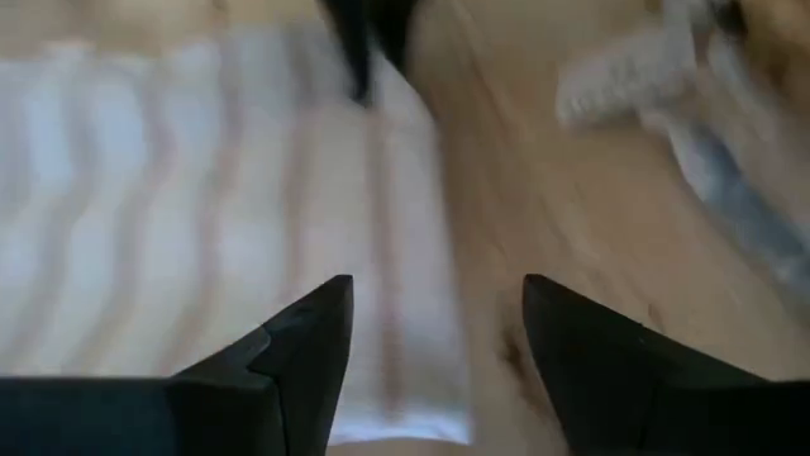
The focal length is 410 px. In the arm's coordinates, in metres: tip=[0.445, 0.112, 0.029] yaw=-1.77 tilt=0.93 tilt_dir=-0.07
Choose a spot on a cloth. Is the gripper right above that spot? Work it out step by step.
Cloth: at (209, 184)
Spot straight below the gripper: (450, 331)
Offset right in the image: about -0.103 m
Offset up in the image: about 0.070 m
Image right, in the arm's axes = (cos(yaw), sin(yaw)) = (cos(-1.77), sin(-1.77)) = (-0.198, -0.980)
Image up, in the arm's axes = (-sin(yaw), cos(yaw)) = (0.980, -0.198)
Move = offset right * image right + offset up * image up = -0.103 * (-0.198, -0.980) + 0.070 * (0.980, -0.198) = (0.089, 0.087) m
New position = tip + move = (0.445, 0.112) + (0.089, 0.087) = (0.534, 0.199) m
Distance to move = sqrt(0.089^2 + 0.087^2) = 0.124 m
Lined up (within 0.02 m)? 0.124 >= 0.02, so no
